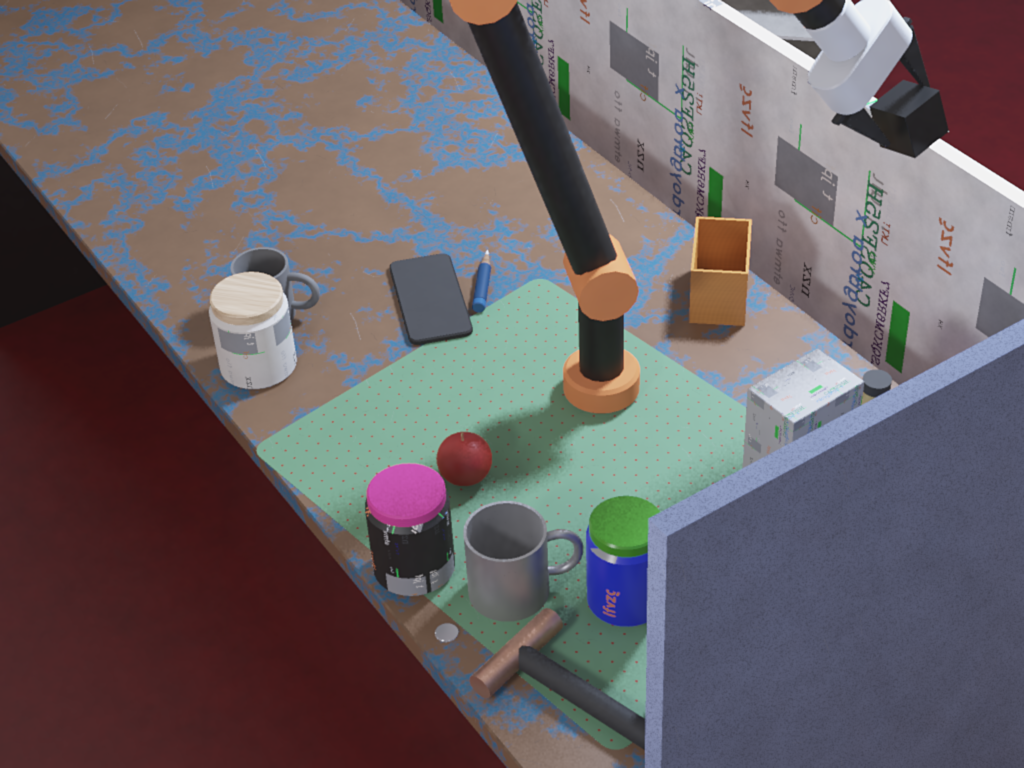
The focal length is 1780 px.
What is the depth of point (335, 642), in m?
2.61
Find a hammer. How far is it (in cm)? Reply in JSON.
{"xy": [554, 677], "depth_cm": 170.2}
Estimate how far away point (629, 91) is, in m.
2.47
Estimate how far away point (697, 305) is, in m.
2.11
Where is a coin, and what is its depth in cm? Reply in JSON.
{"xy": [446, 632], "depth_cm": 177.8}
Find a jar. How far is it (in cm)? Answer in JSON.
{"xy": [619, 560], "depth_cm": 171.0}
